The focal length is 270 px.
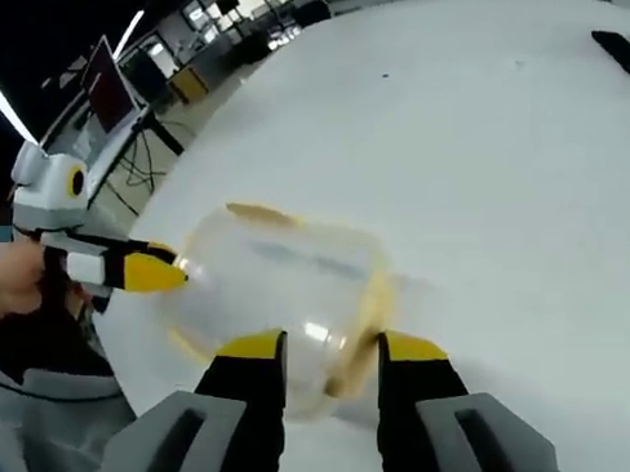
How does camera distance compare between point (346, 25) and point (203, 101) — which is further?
point (203, 101)

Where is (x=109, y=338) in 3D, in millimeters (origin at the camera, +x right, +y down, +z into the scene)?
(-378, 196, 370)

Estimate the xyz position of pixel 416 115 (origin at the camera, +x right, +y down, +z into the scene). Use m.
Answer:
(0.118, -0.140, 0.281)

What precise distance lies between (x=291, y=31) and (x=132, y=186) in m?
4.319

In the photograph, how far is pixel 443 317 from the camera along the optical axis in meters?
0.166

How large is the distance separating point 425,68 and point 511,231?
293mm

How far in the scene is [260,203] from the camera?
331 mm

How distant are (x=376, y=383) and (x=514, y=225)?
15.4 centimetres

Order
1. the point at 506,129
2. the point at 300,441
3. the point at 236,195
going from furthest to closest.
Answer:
the point at 236,195 > the point at 506,129 > the point at 300,441

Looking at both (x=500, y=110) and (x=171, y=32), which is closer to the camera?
(x=500, y=110)

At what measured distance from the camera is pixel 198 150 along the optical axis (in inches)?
22.32

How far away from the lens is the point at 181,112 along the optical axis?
4.193 metres

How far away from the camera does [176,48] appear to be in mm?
3950

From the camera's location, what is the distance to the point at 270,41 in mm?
3822

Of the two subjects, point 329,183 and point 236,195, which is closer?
point 329,183

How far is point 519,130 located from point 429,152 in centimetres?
10.2

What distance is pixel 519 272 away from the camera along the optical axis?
15.1 centimetres

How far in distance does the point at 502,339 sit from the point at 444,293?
5.5 cm

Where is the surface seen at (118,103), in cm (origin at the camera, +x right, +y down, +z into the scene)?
(-54.2, -34.2, 53.3)

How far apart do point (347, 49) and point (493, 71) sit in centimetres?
35.4

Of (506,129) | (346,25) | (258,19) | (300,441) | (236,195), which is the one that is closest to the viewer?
(300,441)

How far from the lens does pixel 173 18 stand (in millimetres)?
3561

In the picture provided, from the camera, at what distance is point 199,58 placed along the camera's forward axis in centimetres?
383.0
